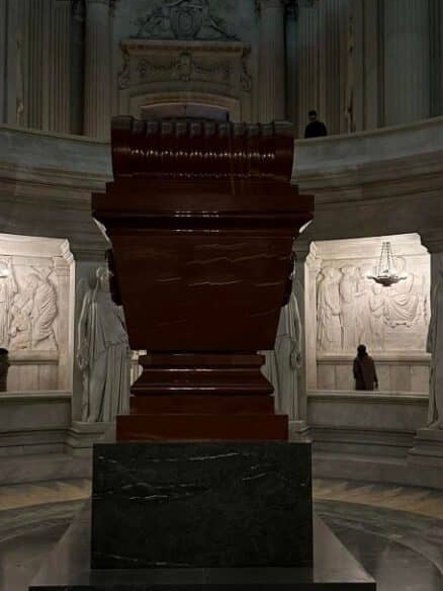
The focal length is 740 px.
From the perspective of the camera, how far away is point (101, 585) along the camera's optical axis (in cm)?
324

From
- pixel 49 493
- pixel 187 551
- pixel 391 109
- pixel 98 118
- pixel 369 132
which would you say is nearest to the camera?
pixel 187 551

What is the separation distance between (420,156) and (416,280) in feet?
6.67

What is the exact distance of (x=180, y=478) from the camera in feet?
11.4

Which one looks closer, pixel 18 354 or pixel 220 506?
pixel 220 506

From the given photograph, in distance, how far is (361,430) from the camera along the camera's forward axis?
961 cm

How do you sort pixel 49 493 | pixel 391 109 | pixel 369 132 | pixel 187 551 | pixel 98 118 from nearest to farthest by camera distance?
pixel 187 551 → pixel 49 493 → pixel 369 132 → pixel 391 109 → pixel 98 118

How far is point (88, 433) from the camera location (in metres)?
9.17

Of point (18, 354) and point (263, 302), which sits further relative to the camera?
point (18, 354)

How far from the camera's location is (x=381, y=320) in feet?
34.7

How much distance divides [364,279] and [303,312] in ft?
4.59

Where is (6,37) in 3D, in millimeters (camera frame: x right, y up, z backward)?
(-4263, 5100, -14855)

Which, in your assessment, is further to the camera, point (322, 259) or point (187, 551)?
point (322, 259)

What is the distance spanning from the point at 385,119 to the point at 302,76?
663cm

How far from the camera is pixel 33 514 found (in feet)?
21.0

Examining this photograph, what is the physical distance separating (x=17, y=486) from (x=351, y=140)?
5.94 m

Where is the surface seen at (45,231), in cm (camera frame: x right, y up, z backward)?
(-225, 82, -948)

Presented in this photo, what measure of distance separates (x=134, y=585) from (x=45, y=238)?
22.5ft

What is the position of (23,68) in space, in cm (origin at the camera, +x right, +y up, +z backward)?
(-458, 526, -1734)

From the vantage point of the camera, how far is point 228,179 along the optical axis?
367 cm

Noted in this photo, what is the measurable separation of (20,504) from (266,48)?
50.2 ft

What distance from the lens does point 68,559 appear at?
3.59m

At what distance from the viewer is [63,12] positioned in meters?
19.0
